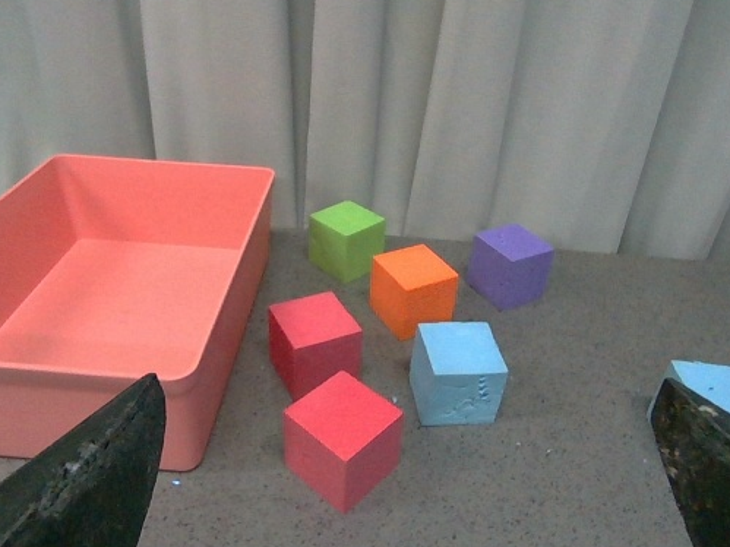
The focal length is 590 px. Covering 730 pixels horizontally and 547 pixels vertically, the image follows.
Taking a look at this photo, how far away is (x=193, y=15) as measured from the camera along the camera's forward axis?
605 mm

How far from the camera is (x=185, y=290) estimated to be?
59.6 centimetres

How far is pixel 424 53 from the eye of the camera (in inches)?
24.84

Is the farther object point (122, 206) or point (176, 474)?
point (122, 206)

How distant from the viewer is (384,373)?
1.680 ft

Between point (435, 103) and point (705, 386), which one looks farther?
point (435, 103)

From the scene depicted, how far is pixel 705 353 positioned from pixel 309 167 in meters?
0.46

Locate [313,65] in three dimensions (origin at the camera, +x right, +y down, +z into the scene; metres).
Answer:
(-0.053, -0.215, 0.608)

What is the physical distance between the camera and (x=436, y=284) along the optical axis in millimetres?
533

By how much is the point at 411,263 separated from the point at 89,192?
367mm

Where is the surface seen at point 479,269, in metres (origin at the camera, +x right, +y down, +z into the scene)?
(0.120, -0.004, 0.622)

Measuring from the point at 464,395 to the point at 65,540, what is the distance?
397 millimetres

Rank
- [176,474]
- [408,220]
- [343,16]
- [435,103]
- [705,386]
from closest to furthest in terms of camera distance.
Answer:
[176,474] < [705,386] < [343,16] < [435,103] < [408,220]

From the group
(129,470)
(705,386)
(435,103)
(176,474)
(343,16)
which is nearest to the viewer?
(129,470)

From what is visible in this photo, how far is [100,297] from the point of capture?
576mm

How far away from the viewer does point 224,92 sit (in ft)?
2.12

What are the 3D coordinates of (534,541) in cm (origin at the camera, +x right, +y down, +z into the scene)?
(11.2, 17.7, 38.0)

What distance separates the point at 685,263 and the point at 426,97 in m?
0.38

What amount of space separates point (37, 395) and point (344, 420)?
0.20 m

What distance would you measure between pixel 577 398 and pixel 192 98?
506 millimetres

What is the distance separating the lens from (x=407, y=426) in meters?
0.46

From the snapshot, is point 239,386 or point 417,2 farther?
point 417,2

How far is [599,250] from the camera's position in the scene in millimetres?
728
